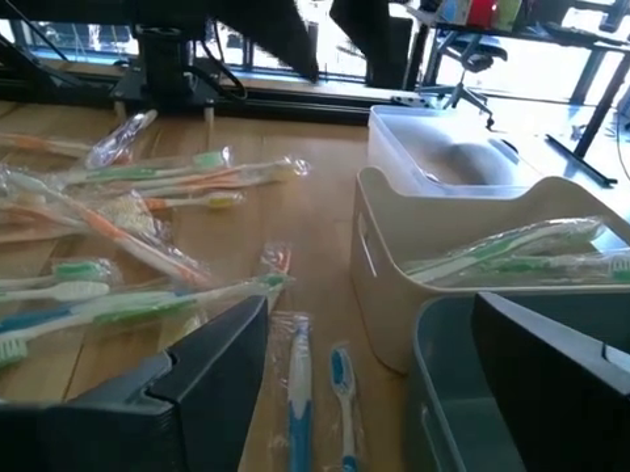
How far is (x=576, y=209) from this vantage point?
0.336 m

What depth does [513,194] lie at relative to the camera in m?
0.359

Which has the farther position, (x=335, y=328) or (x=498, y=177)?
(x=498, y=177)

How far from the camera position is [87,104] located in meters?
0.541

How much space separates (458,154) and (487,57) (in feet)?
9.577

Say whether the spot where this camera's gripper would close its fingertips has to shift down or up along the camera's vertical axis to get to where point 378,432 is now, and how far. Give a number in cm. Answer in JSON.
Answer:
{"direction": "down", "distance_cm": 8.9}

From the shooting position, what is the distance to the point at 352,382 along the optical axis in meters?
0.248

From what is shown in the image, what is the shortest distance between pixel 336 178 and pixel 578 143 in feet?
9.826

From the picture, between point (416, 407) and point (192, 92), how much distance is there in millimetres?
492

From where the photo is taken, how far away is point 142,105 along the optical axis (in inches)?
20.82

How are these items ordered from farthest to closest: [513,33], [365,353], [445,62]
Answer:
1. [445,62]
2. [513,33]
3. [365,353]

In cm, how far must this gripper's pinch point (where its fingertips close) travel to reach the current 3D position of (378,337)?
16.6

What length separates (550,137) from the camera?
3076mm

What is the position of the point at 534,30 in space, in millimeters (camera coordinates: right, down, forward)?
(1087, -1015, 2033)

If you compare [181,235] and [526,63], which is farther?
[526,63]

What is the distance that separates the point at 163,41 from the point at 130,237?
0.305 m

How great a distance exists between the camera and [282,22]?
0.575ft

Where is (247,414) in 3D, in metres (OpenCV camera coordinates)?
(-0.014, 0.037, 0.089)

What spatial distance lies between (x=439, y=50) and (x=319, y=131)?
3.110 metres

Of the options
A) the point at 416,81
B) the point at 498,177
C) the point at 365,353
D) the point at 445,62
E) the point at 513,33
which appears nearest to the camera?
the point at 365,353

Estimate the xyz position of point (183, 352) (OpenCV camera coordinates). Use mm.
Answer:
(-22, 20, 74)

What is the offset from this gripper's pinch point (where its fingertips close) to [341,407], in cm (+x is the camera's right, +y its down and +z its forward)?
(-0.1, 7.8, 13.0)

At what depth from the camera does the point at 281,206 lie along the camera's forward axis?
40.7 centimetres

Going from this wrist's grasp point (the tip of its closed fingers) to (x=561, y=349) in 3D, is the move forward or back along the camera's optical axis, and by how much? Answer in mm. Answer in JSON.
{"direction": "back", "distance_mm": 38}

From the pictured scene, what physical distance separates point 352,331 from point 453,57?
3.302 meters

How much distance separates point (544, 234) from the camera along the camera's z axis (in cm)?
30.2

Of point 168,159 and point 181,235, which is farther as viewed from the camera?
point 168,159
